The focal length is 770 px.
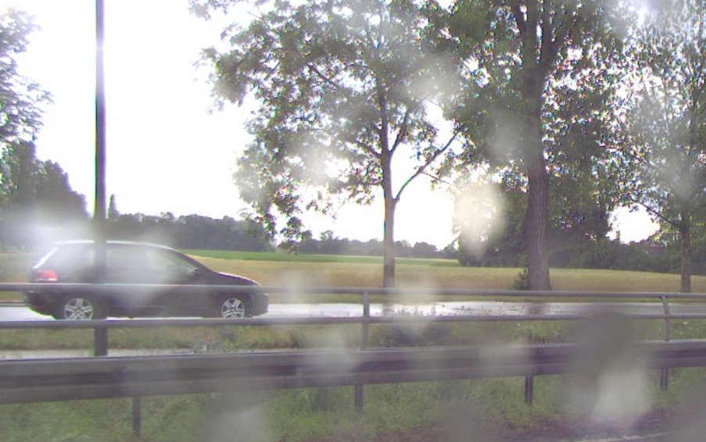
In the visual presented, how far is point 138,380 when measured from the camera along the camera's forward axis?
256 inches

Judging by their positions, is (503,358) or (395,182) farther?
(395,182)

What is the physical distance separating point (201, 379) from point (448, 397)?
2571mm

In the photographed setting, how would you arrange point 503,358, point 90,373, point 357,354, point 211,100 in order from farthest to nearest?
1. point 211,100
2. point 503,358
3. point 357,354
4. point 90,373

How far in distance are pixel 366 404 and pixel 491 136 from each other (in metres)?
22.0

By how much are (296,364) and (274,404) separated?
633mm

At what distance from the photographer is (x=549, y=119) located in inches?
1109

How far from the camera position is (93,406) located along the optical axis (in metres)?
7.67

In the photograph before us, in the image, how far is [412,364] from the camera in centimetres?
735

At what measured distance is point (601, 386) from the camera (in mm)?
8869

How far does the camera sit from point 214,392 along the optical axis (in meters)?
8.17

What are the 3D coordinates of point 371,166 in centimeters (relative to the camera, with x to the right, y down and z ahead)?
(67, -169, 2533)

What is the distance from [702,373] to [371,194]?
1854 cm

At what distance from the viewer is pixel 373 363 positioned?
7215mm

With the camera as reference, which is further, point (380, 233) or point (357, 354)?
point (380, 233)

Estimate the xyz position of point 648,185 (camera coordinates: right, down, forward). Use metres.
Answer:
(12.06, -1.48, 30.05)

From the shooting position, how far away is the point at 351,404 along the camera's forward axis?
7.56 m

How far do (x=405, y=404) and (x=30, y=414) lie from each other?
132 inches

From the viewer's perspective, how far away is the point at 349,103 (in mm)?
21665

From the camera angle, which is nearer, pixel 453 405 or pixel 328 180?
pixel 453 405

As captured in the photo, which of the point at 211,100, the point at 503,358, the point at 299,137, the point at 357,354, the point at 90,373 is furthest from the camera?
the point at 211,100

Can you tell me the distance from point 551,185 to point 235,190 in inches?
498

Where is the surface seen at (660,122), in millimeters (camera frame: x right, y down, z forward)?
(12198, -3816, 29330)
